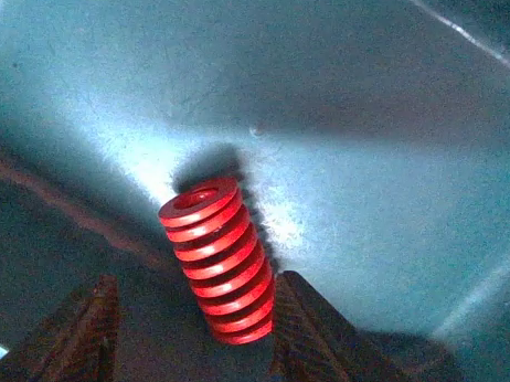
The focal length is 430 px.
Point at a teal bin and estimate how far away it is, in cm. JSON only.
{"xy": [70, 52], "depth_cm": 15.9}
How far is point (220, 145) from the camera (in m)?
0.162
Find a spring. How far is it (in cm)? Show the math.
Position in the image: (210, 229)
Edges: (193, 188), (254, 340)
Apparent size = sqrt((254 - 193)**2 + (340 - 188)**2) = 164 px
Real size ~ 5.7 cm
Distance from the camera = focal length * real size / apparent size = 430 * 5.7 / 164 = 14.9 cm
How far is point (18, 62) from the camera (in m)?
0.162
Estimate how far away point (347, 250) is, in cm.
16.6
